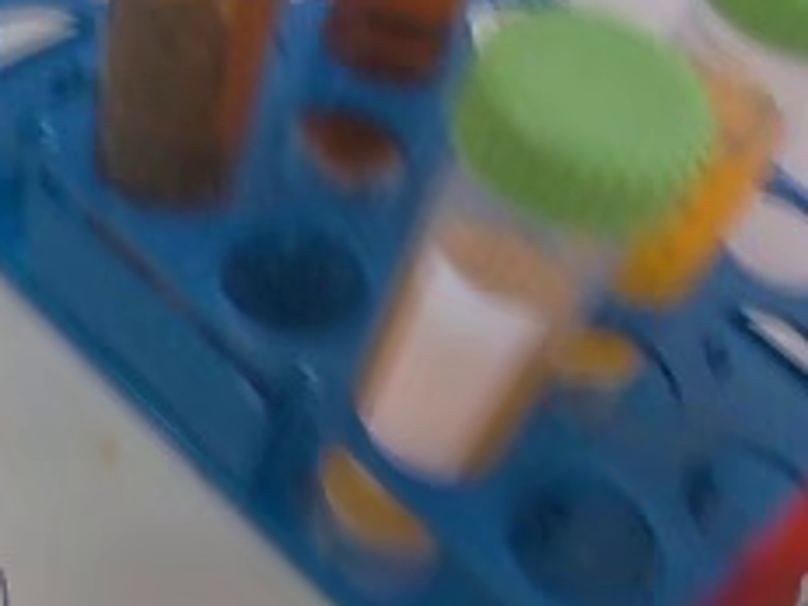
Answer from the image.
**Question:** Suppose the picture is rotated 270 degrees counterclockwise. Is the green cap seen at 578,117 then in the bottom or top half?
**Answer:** bottom

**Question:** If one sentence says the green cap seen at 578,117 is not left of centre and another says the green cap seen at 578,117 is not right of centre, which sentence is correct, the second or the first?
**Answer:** the first

